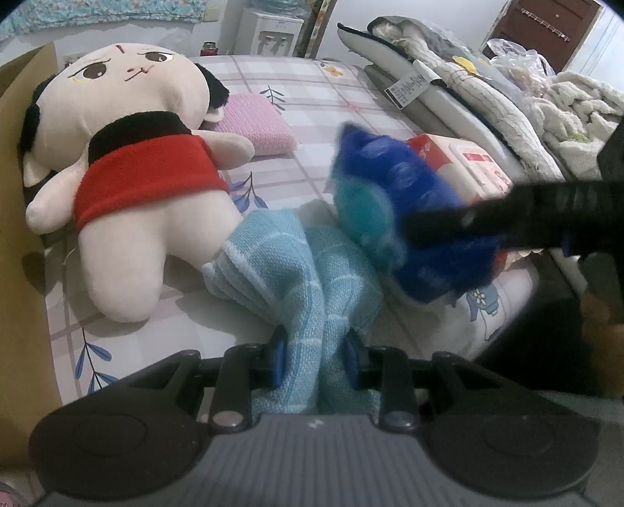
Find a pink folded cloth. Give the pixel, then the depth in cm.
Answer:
(254, 125), 23.7 cm

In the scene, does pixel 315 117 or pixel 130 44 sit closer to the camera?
pixel 130 44

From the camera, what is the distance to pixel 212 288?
0.512 ft

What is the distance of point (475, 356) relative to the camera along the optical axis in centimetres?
21.1

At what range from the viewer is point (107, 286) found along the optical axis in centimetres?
11.7

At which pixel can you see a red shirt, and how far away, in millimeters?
[129, 168], 119 millimeters

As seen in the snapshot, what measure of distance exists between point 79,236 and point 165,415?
12.0 cm

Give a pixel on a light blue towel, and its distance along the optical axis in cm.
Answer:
(296, 265), 13.2 cm

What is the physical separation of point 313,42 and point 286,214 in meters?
1.678

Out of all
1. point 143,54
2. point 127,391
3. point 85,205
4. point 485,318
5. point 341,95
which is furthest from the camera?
point 341,95

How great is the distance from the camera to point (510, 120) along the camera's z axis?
11.91 inches

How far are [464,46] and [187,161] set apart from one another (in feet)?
2.172

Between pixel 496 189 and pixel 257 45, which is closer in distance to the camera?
pixel 496 189

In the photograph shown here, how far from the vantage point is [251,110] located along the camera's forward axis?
9.86 inches

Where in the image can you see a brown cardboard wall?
[20,195]

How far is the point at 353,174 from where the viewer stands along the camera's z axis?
6.90 inches

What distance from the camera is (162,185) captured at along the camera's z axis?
5.05 inches

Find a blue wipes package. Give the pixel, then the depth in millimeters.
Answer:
(394, 218), 160 millimeters

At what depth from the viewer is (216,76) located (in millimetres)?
327

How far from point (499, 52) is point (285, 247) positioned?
81.0cm

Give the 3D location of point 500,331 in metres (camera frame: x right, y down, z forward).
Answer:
(0.180, 0.070, 0.233)

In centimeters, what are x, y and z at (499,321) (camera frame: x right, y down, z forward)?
(17.4, 6.0, 23.0)
